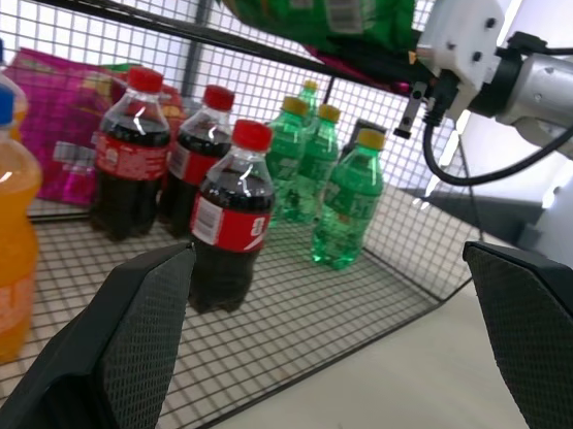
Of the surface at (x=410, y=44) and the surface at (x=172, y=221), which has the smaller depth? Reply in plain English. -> Going with the surface at (x=410, y=44).
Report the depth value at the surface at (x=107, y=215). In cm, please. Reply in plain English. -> About 36.5 cm from the camera.
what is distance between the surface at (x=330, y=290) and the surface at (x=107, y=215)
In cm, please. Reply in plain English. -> Straight line: 22.8 cm.
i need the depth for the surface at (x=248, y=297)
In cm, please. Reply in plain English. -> Estimated at 36.7 cm.
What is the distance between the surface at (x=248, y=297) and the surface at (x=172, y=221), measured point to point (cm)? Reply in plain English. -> The distance is about 11.7 cm.
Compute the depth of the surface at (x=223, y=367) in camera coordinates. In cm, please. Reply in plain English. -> Looks like 28.4 cm.
